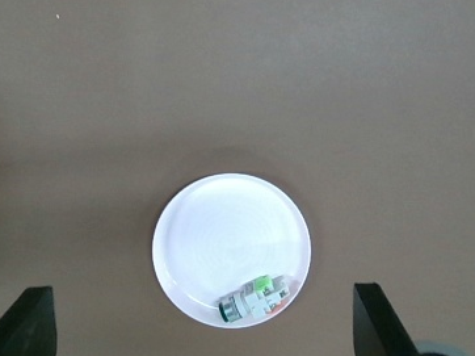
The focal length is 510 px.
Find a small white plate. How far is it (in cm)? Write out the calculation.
Position in the image: (230, 229)
Endpoints: (152, 250), (310, 250)
Size in the image = 310 - 152 = 158 px
True size ~ 18.4 cm
Distance = focal length * true size / size in the image = 510 * 18.4 / 158 = 59.4 cm
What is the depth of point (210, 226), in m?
0.602
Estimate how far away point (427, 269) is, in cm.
60.7
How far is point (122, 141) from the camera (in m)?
0.598
